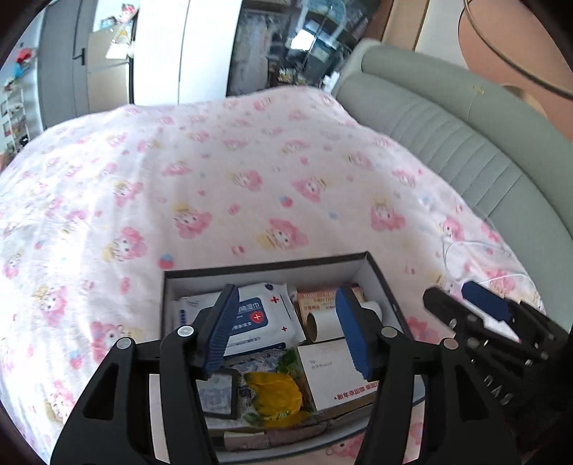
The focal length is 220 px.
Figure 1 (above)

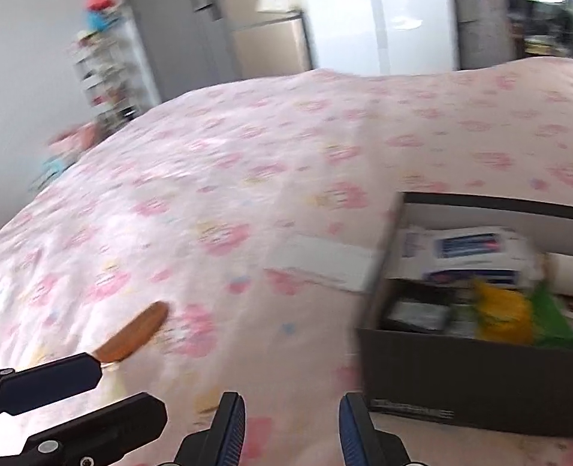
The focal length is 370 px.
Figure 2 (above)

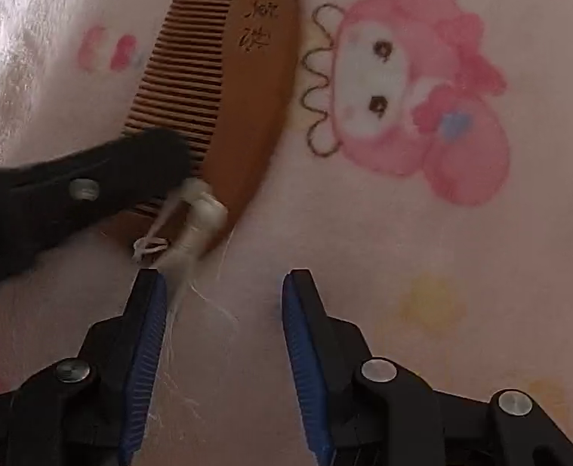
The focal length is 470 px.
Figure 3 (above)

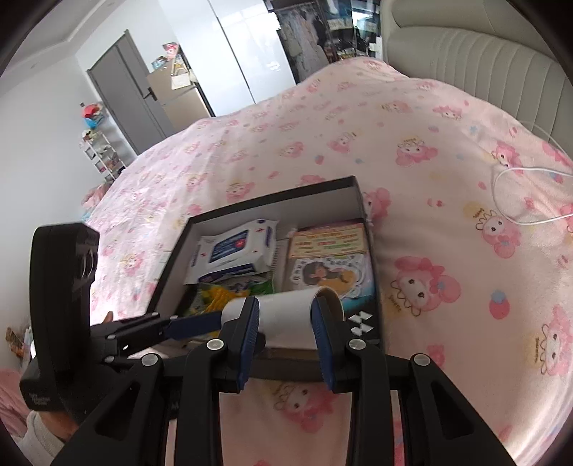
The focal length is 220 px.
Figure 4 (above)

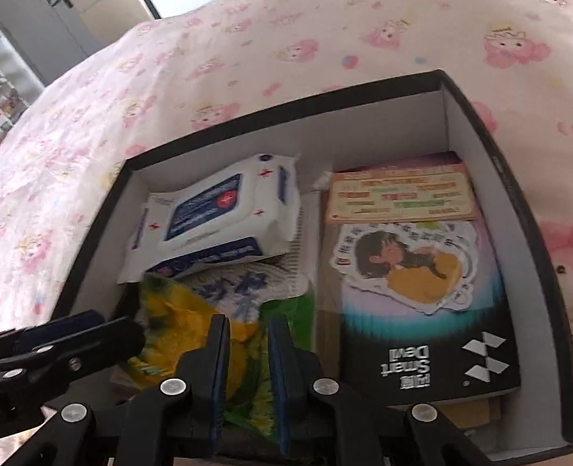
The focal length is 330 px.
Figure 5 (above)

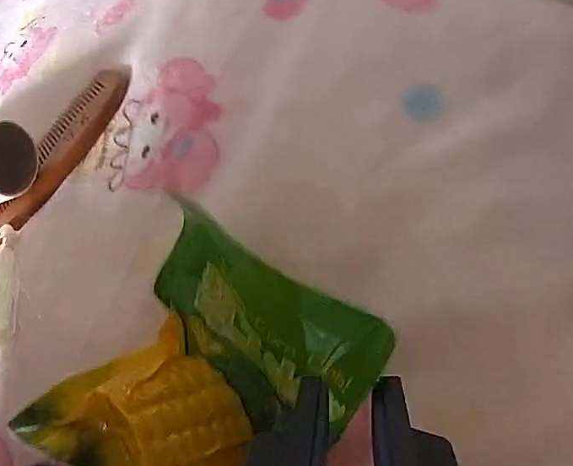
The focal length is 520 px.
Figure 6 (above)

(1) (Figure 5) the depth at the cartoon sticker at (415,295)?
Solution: 17.9 centimeters
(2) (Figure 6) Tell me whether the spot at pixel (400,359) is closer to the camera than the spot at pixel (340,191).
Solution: yes
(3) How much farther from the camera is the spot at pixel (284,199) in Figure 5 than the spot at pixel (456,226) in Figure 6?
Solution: 5.8 centimeters
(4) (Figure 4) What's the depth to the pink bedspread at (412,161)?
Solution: 32.7 centimeters
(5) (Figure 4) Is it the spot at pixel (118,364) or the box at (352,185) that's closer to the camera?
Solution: the spot at pixel (118,364)
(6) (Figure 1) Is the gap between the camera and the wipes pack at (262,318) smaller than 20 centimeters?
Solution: no
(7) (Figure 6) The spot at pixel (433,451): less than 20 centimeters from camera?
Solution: yes
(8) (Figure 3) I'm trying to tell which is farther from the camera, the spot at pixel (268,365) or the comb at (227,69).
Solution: the comb at (227,69)
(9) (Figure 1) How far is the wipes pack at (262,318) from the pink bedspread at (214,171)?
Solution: 43.3 centimeters
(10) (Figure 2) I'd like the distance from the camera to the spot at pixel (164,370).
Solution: 38.4 centimeters
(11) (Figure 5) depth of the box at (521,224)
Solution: 12.4 centimeters
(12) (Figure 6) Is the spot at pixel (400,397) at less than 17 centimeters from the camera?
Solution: yes
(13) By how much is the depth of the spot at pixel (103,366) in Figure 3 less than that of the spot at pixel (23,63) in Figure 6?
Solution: 25.5 centimeters
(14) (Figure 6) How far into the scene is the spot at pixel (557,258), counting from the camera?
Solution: 14.7 centimeters
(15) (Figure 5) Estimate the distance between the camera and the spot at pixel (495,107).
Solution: 23.6 centimeters
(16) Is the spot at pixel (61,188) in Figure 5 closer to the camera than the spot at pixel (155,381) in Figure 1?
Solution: no
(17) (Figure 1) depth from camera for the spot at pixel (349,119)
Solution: 85.4 centimeters
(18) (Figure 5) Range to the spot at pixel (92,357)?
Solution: 11.1 centimeters
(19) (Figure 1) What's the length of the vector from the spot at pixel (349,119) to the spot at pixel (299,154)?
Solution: 43.5 centimeters
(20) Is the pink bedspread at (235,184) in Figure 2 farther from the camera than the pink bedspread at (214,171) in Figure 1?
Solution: yes
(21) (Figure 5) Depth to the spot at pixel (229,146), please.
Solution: 26.6 centimeters
